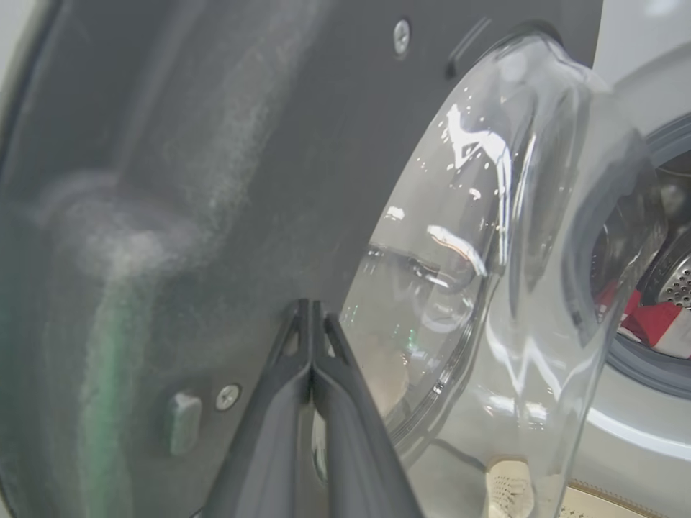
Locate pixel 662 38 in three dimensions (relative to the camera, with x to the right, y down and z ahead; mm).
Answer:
(267, -186, 294)

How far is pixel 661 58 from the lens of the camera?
30.6 centimetres

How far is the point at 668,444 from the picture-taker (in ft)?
1.40

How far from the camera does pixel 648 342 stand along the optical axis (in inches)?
17.38

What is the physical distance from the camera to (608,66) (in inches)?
12.52

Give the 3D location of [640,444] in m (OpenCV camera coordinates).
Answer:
(0.359, 0.227, 0.444)

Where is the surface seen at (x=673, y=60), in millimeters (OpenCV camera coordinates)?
(286, -173, 307)

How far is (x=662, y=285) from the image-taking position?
454 mm

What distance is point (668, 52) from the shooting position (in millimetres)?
300

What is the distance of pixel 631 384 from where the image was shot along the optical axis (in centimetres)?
43.8

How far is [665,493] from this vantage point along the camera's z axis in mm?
450

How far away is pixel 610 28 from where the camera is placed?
306 mm
